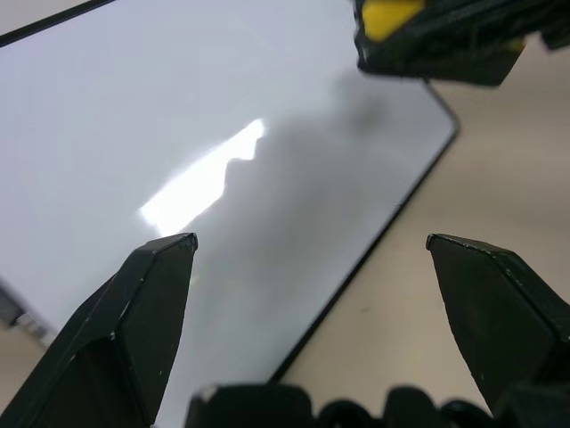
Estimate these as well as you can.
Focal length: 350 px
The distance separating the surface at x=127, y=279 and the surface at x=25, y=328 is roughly 9.3 centimeters.
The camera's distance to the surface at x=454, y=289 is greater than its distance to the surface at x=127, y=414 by 2.3 centimeters.
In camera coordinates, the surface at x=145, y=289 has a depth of 6.7 centimeters.
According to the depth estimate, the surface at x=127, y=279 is 6.8 centimeters from the camera.
